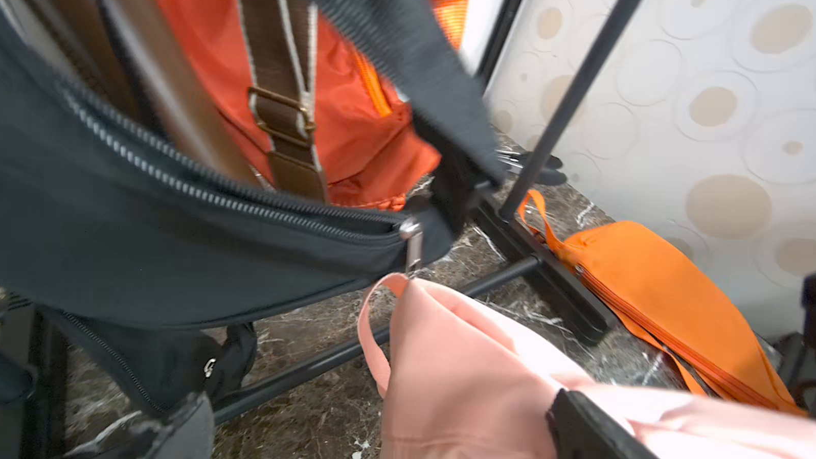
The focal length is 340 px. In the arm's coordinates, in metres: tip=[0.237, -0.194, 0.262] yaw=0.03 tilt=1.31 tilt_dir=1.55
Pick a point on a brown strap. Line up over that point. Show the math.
Brown strap: at (276, 7)
Where the gripper would land: below the picture
Error right in the picture ≈ -0.057 m
Error up in the picture ≈ 0.126 m
Picture right, in the arm's axes = (cos(yaw), sin(yaw)) = (cos(0.03), sin(0.03)) = (1.000, 0.030)
Picture up, in the arm's axes = (-sin(yaw), cos(yaw)) = (-0.030, 1.000)
Move = error right × picture right + error up × picture up = -0.057 × (1.000, 0.030) + 0.126 × (-0.030, 1.000) = (-0.061, 0.124) m
Goal = tip + move = (0.237, -0.194) + (-0.061, 0.124) = (0.176, -0.070) m
Distance to move = √((-0.061)² + 0.124²) = 0.138 m
Lined up before the move (within 0.02 m)? 0.138 ≥ 0.02, so no
